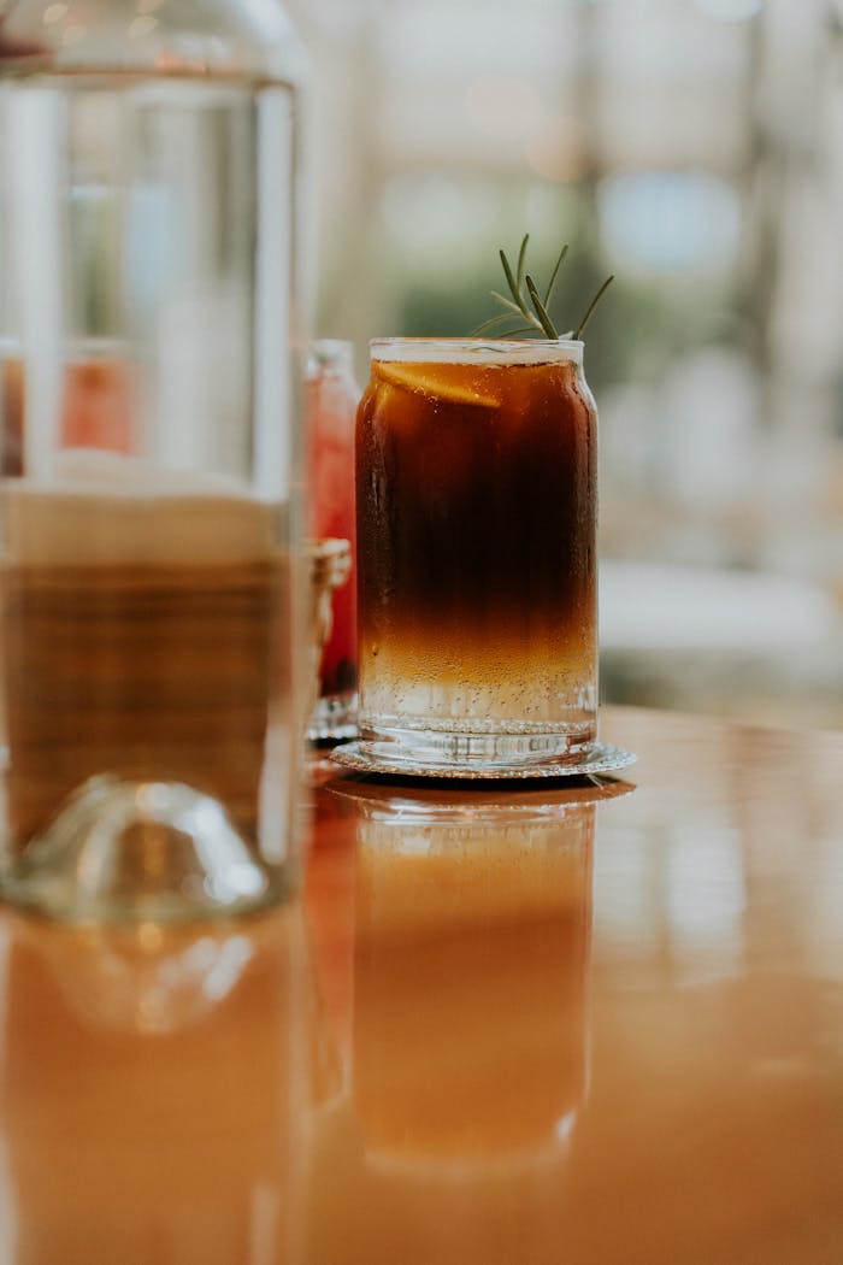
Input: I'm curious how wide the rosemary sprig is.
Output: The real-world width of the rosemary sprig is close to 3.5 cm.
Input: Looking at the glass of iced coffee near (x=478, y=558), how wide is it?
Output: A grasp on the glass of iced coffee near (x=478, y=558) requires a jaw opening of about 7.3 cm.
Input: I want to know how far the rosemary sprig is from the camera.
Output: From where the picture was taken, the rosemary sprig is about 92.9 cm away.
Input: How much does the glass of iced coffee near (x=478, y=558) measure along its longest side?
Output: At its longest, the glass of iced coffee near (x=478, y=558) measures roughly 13.3 cm.
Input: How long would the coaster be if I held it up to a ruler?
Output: In real life, the coaster is about 9.7 cm long.
